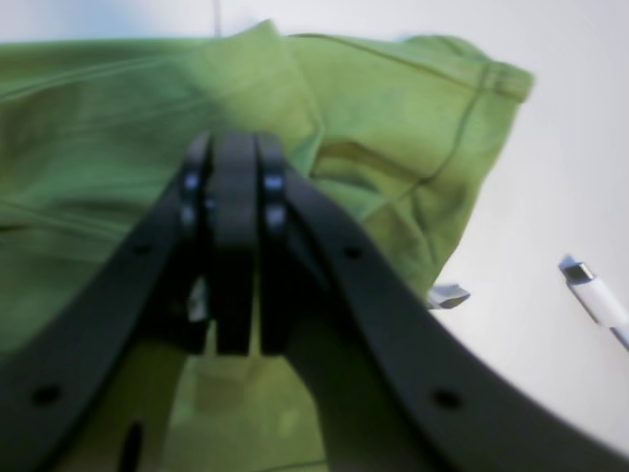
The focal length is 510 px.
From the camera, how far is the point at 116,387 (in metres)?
0.060

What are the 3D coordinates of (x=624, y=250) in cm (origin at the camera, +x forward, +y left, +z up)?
(20.4, -11.2, -0.5)

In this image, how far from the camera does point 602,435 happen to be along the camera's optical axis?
8.29 inches

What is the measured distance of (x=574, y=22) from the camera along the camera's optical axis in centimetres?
19.5

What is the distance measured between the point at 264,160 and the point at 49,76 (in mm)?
102

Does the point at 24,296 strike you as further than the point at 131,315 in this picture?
Yes

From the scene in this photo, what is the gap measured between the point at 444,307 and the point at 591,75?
9.9 centimetres

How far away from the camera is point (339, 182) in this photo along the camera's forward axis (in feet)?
0.563

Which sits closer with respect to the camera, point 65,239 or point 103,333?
point 103,333

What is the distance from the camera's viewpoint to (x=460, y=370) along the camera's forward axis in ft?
0.211

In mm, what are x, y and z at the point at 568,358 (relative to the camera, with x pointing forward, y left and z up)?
(207, -93, -46)

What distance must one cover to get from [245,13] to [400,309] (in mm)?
152

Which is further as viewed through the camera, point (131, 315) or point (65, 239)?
point (65, 239)

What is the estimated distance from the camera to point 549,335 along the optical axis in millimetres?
205

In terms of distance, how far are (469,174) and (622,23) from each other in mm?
85

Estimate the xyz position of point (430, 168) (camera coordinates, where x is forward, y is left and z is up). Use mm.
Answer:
(172, -37, 22)

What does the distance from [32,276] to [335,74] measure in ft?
0.407

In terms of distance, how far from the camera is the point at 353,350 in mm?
71

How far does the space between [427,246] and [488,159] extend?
0.035 meters

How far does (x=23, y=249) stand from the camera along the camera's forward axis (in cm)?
16.5

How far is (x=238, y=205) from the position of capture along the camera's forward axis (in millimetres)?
90
